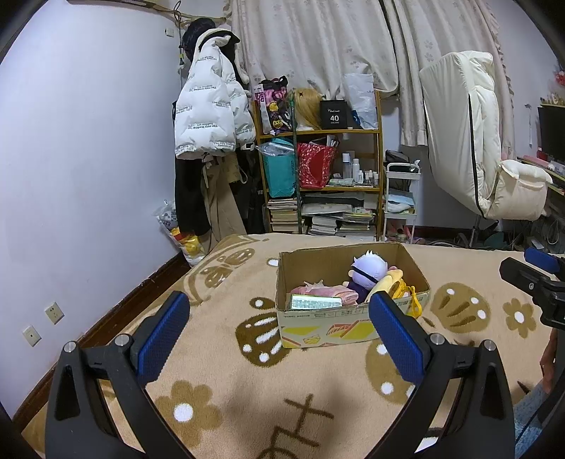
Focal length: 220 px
From the viewpoint of this photo, point (352, 232) is 1273 mm away.
The depth offset of point (93, 213) relative to point (319, 349) is 470 mm.
Point (118, 105) has a depth from the camera of 810 mm.
Point (352, 365) is at a depth of 287 mm.
Measured from the camera, point (230, 167) is 1222 mm away.
Looking through the camera, point (142, 291) is about 1093 mm away.
